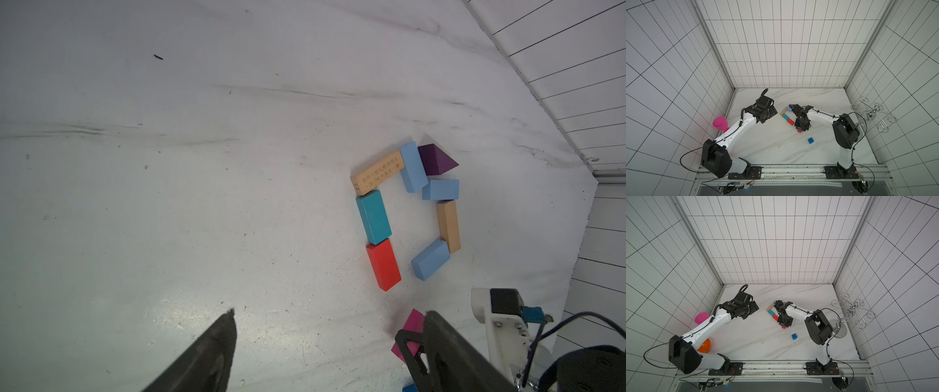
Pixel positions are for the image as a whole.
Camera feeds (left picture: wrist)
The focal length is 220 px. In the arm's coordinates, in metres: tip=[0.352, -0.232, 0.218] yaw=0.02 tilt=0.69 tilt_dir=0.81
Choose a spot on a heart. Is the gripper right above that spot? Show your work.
Heart: pixel (373, 217)
Where the gripper would land: (237, 240)
Gap right in the image ≈ 0.188 m
Gap up in the image ≈ 0.018 m
Image right, in the arm's axes = (cos(yaw), sin(yaw)) = (cos(0.02), sin(0.02)) = (1.000, 0.020)
Image up, in the arm's axes = (-sin(yaw), cos(yaw)) = (-0.020, 1.000)
Move = gap right × image right + gap up × image up = 0.188 × (1.000, 0.020) + 0.018 × (-0.020, 1.000) = (0.188, 0.022) m
Goal = tip + move = (0.352, -0.232) + (0.188, 0.022) = (0.540, -0.210) m
Length of the move = √(0.188² + 0.022²) = 0.189 m
Lined up (within 0.02 m)? 0.189 ≥ 0.02, so no
